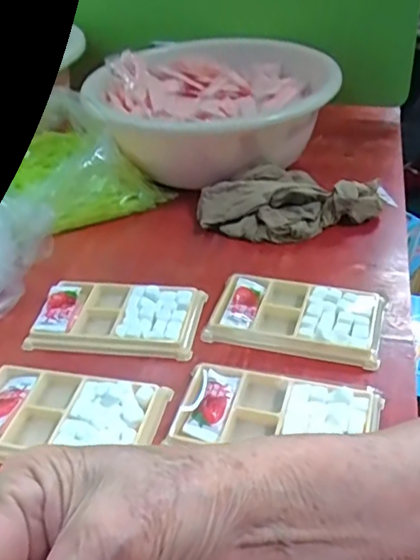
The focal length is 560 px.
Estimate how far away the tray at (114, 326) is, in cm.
46.4
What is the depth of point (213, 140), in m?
0.61
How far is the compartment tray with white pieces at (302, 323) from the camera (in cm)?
45.2
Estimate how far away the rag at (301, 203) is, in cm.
55.9
